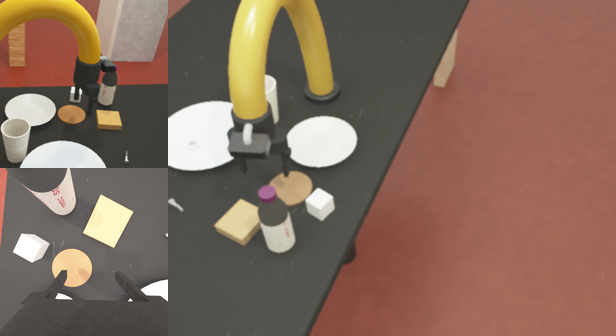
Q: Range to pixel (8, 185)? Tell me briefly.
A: Somewhere near 16.6 centimeters.
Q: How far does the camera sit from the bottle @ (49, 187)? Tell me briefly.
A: About 7.6 centimeters.
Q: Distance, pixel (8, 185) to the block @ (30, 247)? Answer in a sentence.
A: That's roughly 13.8 centimeters.
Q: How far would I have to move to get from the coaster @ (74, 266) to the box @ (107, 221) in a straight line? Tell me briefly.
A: Close to 12.0 centimeters.
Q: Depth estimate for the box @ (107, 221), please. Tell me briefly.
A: Somewhere near 15.9 centimeters.
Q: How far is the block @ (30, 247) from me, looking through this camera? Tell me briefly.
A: Somewhere near 14.9 centimeters.
